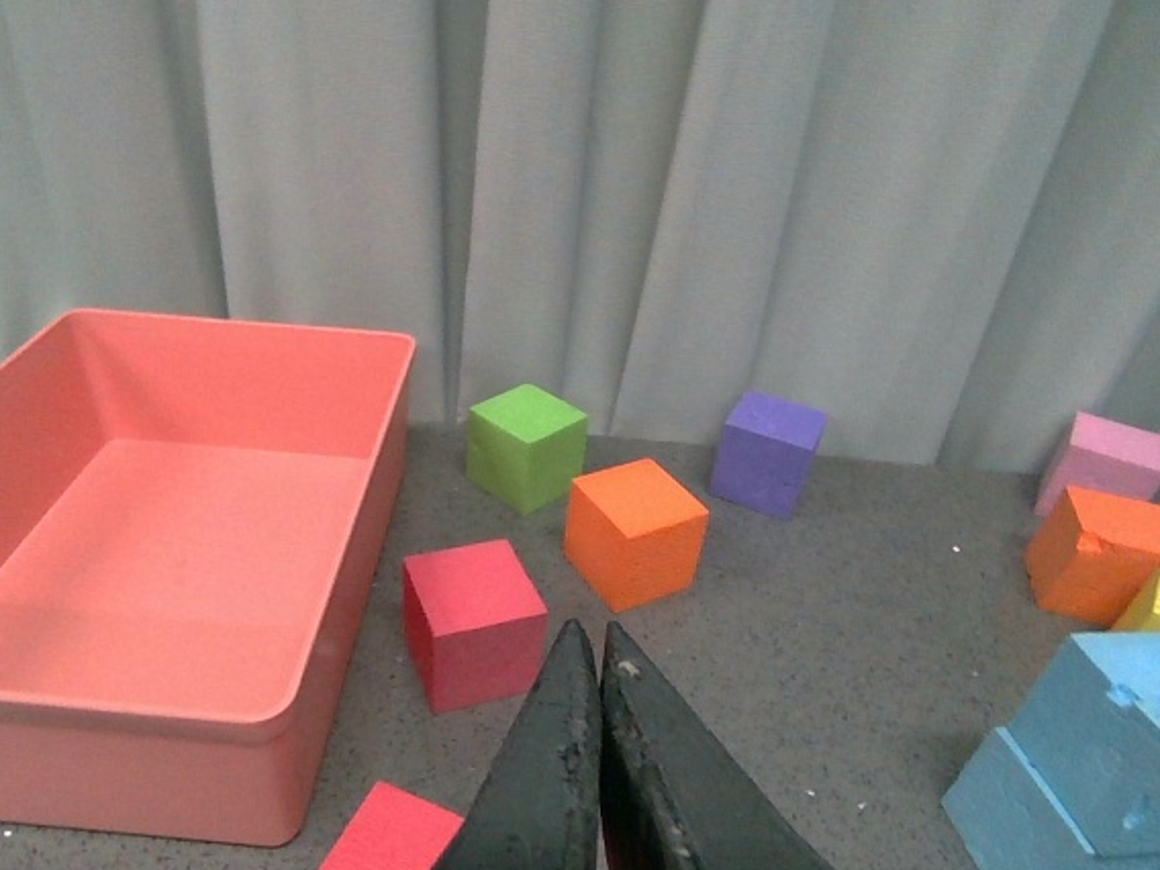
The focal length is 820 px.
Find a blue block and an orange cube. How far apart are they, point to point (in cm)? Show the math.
Blue block: pixel (1030, 848), depth: about 34.1 cm
Orange cube: pixel (636, 525), depth: about 46.9 cm
Offset across the image: about 19.8 cm
Depth offset = 46.9 - 34.1 = 12.8 cm
Distance = sqrt(offset across the image^2 + depth offset^2) = sqrt(19.8^2 + 12.8^2) = 23.6 cm
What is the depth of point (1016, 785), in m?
0.35
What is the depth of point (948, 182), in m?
0.53
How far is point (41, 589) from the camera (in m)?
0.48
